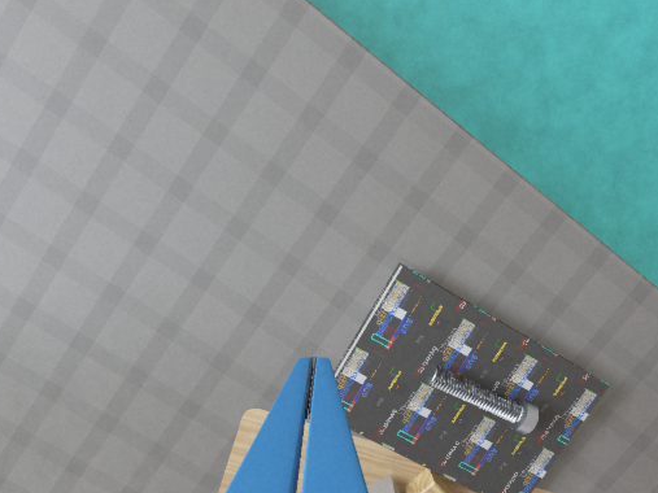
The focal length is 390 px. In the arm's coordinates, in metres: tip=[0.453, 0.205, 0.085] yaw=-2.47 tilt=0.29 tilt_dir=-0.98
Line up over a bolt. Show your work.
Bolt: pixel (474, 393)
Going straight down, the gripper lands at: (326, 278)
Gap right in the image ≈ 0.107 m
Gap up in the image ≈ -0.079 m
Image right, in the arm's axes = (cos(yaw), sin(yaw)) = (cos(-2.47), sin(-2.47)) = (-0.783, -0.622)
Image up, in the arm's axes = (-sin(yaw), cos(yaw)) = (0.622, -0.783)
Move = gap right × image right + gap up × image up = 0.107 × (-0.783, -0.622) + (-0.079) × (0.622, -0.783) = (-0.133, -0.005) m
New position = tip + move = (0.453, 0.205) + (-0.133, -0.005) = (0.320, 0.200) m
Distance to move = √((-0.133)² + (-0.005)²) = 0.133 m
Lined up before moving (within 0.02 m)? 0.133 ≥ 0.02, so no
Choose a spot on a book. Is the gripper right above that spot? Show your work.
Book: pixel (444, 420)
Going straight down, the gripper lands at: (326, 278)
Gap right in the image ≈ 0.092 m
Gap up in the image ≈ -0.112 m
Image right, in the arm's axes = (cos(yaw), sin(yaw)) = (cos(-2.47), sin(-2.47)) = (-0.783, -0.622)
Image up, in the arm's axes = (-sin(yaw), cos(yaw)) = (0.622, -0.783)
Move = gap right × image right + gap up × image up = 0.092 × (-0.783, -0.622) + (-0.112) × (0.622, -0.783) = (-0.142, 0.030) m
New position = tip + move = (0.453, 0.205) + (-0.142, 0.030) = (0.311, 0.235) m
Distance to move = √((-0.142)² + 0.030²) = 0.145 m
Lined up (within 0.02 m)? 0.145 ≥ 0.02, so no
